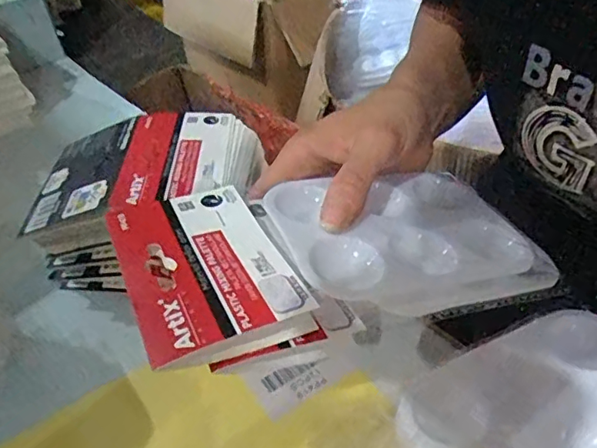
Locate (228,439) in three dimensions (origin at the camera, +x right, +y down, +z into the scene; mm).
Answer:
(-38, 117, 294)

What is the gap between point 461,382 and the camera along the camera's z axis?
0.845 feet

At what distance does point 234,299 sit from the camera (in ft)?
0.683

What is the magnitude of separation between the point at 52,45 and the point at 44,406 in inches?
19.43

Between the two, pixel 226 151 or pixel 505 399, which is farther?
pixel 226 151

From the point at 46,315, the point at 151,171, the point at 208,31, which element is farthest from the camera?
the point at 208,31

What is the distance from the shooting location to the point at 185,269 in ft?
0.733

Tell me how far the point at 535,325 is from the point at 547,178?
0.081 meters

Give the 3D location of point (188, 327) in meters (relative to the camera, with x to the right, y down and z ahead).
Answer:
(-0.040, 0.037, 0.196)

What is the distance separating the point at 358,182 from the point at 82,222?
0.164 m

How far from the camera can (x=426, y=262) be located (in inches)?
10.27

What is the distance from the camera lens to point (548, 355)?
0.265m

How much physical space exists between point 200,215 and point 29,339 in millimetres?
181

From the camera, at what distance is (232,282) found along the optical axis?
21.6 centimetres

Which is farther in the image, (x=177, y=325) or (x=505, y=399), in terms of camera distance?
(x=505, y=399)

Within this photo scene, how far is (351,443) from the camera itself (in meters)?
0.281

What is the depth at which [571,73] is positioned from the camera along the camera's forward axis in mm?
258

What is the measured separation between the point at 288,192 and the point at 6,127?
1.346 ft

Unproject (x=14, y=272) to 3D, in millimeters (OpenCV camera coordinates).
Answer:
(-208, 35, 397)

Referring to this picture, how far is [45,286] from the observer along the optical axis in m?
0.395

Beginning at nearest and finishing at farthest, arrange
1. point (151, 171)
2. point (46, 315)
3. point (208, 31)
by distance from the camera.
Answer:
point (151, 171)
point (46, 315)
point (208, 31)

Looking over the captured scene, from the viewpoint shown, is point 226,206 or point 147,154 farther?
point 147,154

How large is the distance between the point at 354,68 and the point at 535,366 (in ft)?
2.448
